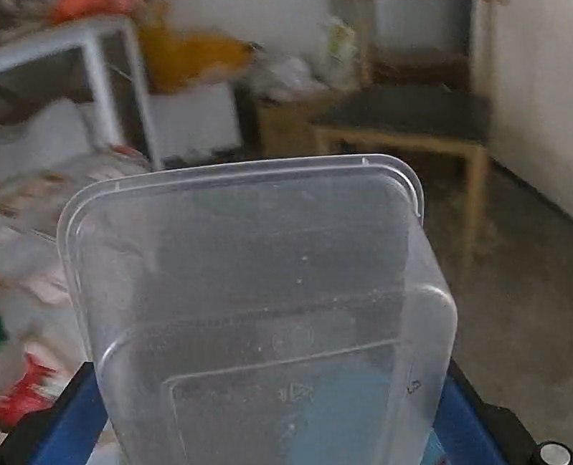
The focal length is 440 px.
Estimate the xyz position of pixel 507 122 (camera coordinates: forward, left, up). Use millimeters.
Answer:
(1467, -824, 412)

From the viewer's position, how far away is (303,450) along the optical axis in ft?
0.33

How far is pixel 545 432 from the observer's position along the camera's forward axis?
2.145 ft

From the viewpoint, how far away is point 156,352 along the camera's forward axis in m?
0.08

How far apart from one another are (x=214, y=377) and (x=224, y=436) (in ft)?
0.06

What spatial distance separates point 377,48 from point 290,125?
1.689ft

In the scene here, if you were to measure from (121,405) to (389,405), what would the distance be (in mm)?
62

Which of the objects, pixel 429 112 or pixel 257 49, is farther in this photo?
pixel 257 49

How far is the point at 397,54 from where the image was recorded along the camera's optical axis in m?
1.41

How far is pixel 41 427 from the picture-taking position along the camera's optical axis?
0.248 ft

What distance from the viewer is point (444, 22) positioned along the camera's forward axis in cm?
165.4

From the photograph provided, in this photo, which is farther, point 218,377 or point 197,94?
point 197,94

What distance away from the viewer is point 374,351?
9.2 centimetres

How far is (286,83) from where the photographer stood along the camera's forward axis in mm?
1608

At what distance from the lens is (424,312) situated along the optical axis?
0.298 feet

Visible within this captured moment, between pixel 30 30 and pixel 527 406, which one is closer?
pixel 527 406

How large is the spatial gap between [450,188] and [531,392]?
87.5 cm

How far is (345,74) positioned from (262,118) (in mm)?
433

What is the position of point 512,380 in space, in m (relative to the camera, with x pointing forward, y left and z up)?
(0.777, -0.462, -0.293)

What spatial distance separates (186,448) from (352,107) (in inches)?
39.64

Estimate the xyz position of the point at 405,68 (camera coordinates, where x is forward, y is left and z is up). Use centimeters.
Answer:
(124.9, -36.5, 50.0)

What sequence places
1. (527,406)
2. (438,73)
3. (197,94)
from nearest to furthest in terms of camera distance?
(527,406) < (438,73) < (197,94)

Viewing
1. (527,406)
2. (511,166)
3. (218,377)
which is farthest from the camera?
(511,166)
